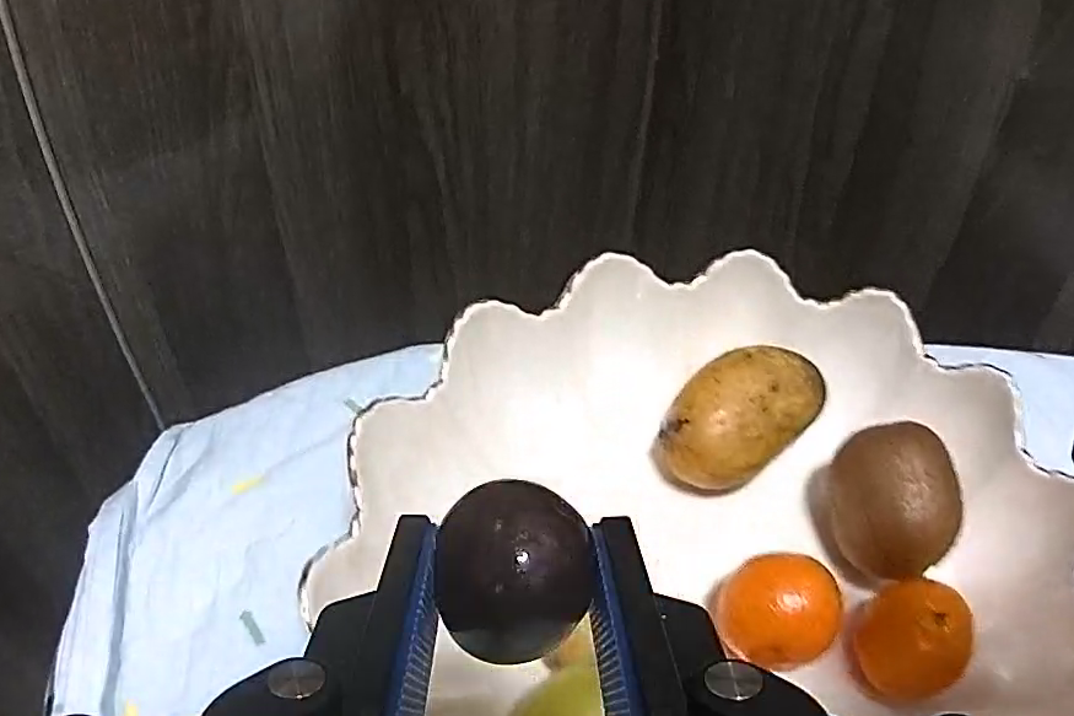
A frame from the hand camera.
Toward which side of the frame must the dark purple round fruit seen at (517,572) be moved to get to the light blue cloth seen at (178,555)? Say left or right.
Left
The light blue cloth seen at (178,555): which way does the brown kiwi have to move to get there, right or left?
Left
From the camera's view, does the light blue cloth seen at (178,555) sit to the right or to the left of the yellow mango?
Left
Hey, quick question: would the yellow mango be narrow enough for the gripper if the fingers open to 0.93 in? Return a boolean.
False
